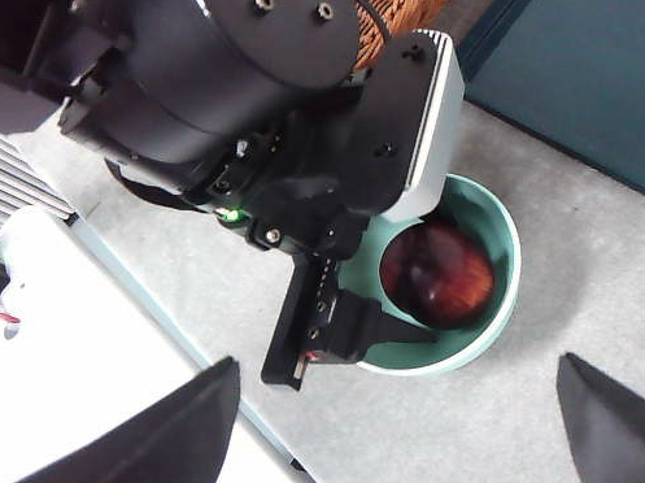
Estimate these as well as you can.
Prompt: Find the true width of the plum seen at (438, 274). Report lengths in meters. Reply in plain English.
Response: The plum seen at (438, 274) is approximately 0.062 m in width.

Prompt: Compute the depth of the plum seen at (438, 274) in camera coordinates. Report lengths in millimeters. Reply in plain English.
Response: The range from the camera to the plum seen at (438, 274) is 306 mm.

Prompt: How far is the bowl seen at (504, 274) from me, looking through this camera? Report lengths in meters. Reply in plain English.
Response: The bowl seen at (504, 274) has a depth from the camera of 0.318 m.

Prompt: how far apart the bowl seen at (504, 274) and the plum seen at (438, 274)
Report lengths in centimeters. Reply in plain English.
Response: The vector from the bowl seen at (504, 274) to the plum seen at (438, 274) has a length of 3.9 cm.

